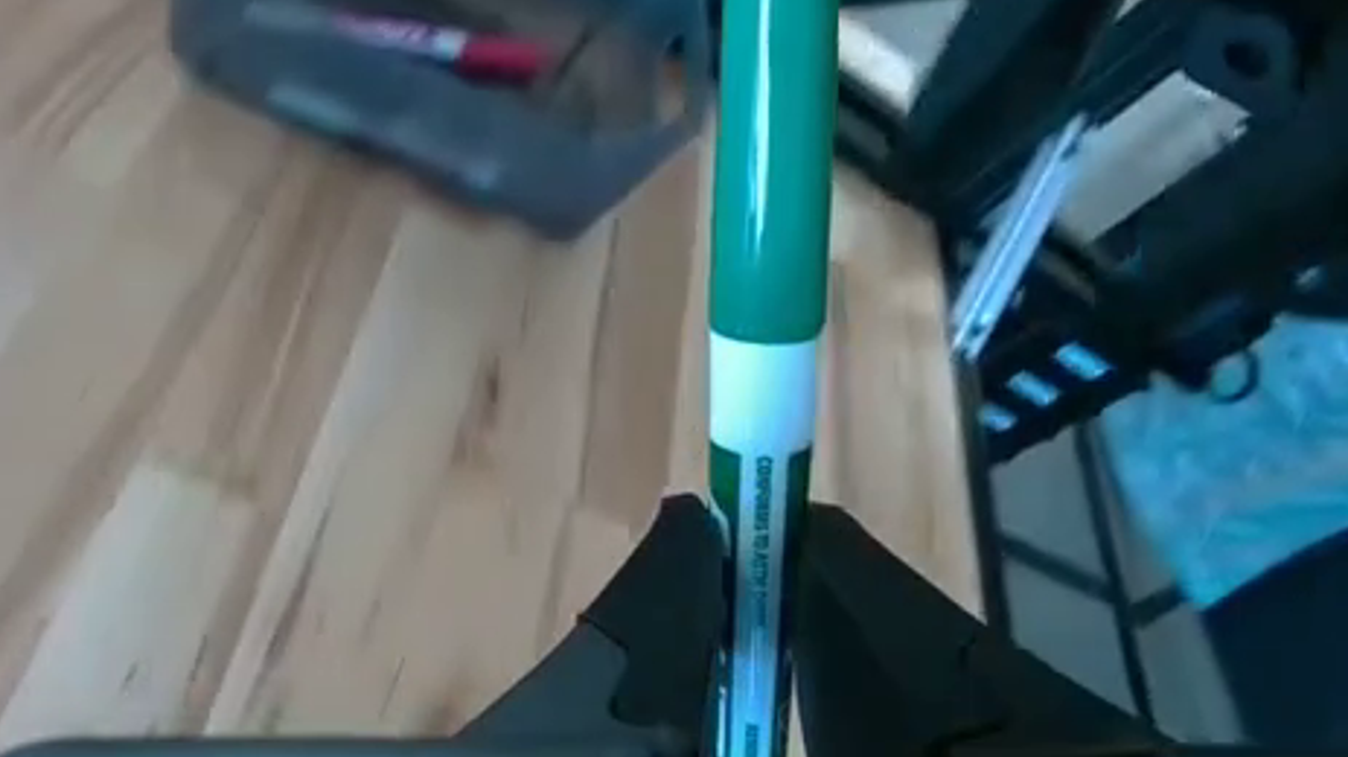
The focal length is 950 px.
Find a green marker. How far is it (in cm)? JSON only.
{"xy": [749, 158], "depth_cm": 8.8}
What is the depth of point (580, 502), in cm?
35.2
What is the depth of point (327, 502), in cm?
29.5
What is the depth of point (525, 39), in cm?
45.9
